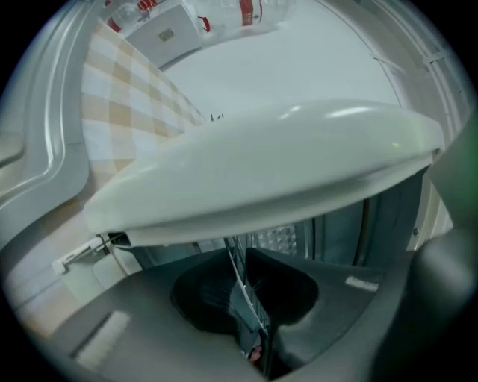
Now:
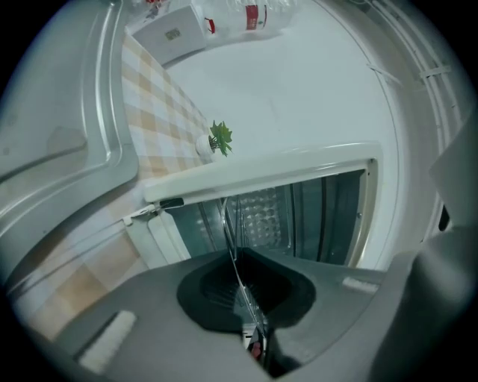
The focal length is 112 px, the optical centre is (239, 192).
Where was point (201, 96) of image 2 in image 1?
[199, 95]
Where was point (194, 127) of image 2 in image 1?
[190, 125]
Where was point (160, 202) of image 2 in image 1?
[109, 234]
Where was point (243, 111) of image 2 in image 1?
[245, 107]
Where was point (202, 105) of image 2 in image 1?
[200, 105]
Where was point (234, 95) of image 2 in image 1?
[234, 92]
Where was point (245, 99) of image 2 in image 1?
[247, 95]
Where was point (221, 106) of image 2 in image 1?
[221, 104]
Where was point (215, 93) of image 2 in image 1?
[214, 91]
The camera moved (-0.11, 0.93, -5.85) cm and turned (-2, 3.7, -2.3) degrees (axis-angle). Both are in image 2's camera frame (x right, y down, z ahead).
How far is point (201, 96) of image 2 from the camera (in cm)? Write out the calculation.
In image 1: (199, 95)
Lens distortion: too large to triangulate
Depth ≈ 41.5 cm
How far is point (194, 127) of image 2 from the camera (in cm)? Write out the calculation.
In image 1: (190, 125)
Lens distortion: too large to triangulate
Depth ≈ 29.7 cm
